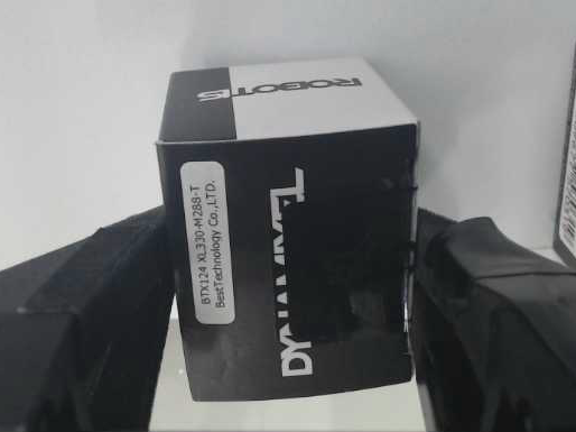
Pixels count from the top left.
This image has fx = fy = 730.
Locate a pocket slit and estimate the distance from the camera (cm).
I can't find the pocket slit in this picture.
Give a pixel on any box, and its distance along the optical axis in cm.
[287, 244], 14.2 centimetres
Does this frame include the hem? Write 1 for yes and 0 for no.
0
